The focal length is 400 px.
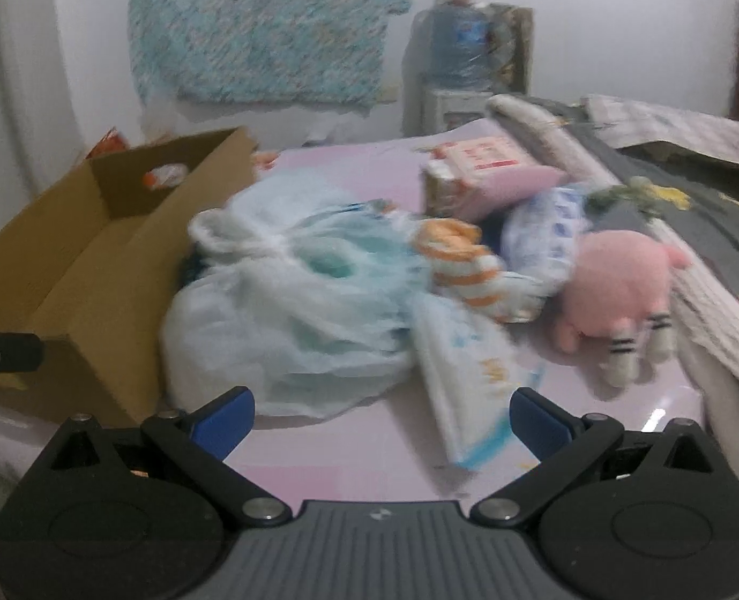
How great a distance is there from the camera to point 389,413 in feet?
0.934

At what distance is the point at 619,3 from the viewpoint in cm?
129.9

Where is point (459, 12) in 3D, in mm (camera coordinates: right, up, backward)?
(357, 1181, -1289)

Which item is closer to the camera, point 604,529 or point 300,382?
point 604,529

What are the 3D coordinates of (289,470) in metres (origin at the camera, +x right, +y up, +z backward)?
(-0.056, -0.118, -0.255)

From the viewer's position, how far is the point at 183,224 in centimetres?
32.3

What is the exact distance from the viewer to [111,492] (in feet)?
0.172

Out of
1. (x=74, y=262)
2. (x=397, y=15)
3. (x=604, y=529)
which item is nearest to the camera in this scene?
(x=604, y=529)

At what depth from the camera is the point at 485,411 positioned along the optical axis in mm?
236

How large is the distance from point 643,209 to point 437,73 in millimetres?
1519

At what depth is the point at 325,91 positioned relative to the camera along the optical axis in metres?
1.696

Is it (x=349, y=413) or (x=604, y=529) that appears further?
(x=349, y=413)

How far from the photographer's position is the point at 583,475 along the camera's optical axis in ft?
0.210

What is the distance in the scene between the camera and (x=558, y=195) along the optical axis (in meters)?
0.323

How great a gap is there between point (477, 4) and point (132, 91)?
66.25 inches

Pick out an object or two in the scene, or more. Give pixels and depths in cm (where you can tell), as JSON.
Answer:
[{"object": "orange-striped cloth", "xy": [472, 271], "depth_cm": 28.4}, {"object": "pink plush toy", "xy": [617, 292], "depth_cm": 26.7}, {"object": "tied pale plastic bag", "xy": [290, 314], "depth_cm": 25.3}, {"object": "pink tissue pack", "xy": [483, 180]}, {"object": "flat white packet", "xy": [467, 378], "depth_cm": 24.2}, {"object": "pink mat", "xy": [365, 453], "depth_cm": 26.3}]

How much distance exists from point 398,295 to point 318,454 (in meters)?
0.125

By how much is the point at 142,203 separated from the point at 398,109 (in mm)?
1558
